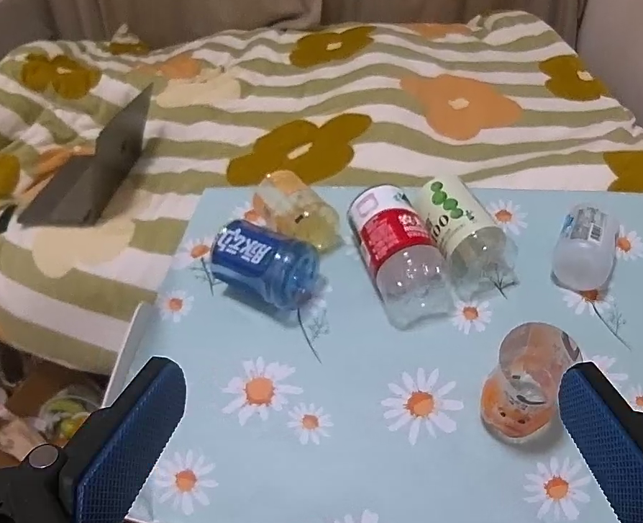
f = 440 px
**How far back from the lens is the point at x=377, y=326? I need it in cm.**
Approximately 39.4 cm.

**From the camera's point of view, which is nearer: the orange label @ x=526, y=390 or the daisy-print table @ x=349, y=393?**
The orange label is in front.

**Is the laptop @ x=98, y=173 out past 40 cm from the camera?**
Yes

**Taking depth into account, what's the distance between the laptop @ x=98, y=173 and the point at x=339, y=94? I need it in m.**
Close to 0.568 m.

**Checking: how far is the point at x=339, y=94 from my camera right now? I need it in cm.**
I'd estimate 98.7 cm.

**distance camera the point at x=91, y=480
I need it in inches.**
The point at x=91, y=480 sits about 2.7 in away.

